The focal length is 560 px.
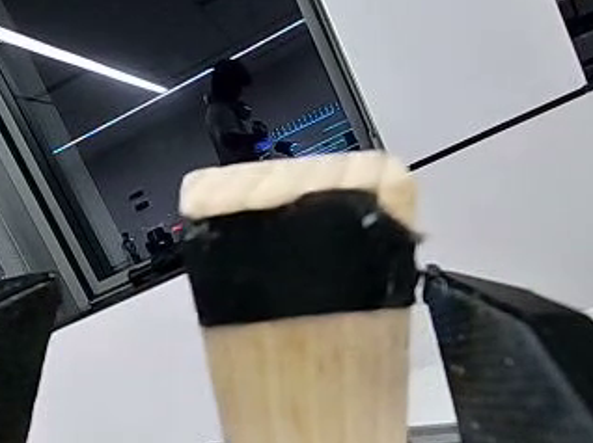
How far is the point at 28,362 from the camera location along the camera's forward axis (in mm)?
87

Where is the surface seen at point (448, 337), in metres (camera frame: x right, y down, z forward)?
(0.028, 0.022, 0.105)

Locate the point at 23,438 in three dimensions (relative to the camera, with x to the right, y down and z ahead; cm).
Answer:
(-4.2, 3.4, 8.4)

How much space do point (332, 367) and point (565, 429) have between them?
0.098ft

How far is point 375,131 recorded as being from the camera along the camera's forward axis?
4.613 ft

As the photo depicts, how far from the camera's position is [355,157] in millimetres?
80

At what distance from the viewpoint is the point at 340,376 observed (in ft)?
0.267

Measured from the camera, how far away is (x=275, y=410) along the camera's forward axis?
0.277ft

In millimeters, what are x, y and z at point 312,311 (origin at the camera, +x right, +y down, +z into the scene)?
(2, 13, 79)

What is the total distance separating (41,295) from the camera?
0.306 ft

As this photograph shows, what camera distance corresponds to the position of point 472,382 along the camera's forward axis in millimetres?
94

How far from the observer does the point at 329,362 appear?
0.081 metres

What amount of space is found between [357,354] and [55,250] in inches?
69.67

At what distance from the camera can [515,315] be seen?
80 millimetres
